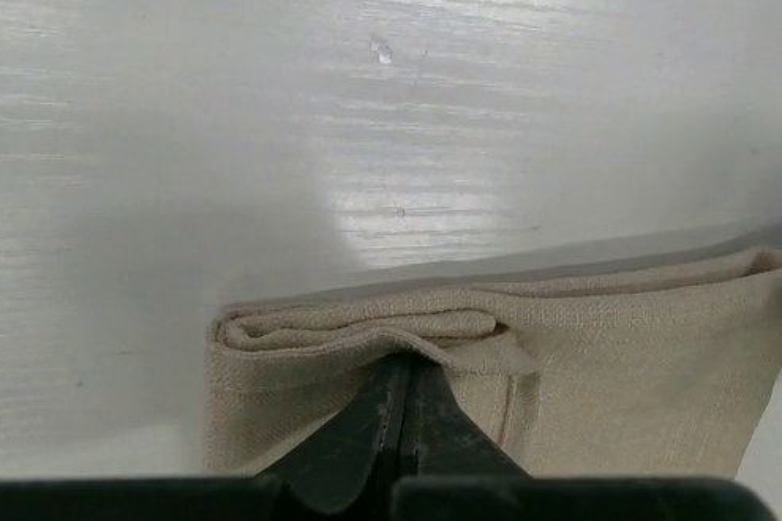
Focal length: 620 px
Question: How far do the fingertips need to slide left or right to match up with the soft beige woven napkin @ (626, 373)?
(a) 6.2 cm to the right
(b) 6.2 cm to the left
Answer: a

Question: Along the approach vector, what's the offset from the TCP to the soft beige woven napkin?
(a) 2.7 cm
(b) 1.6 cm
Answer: b

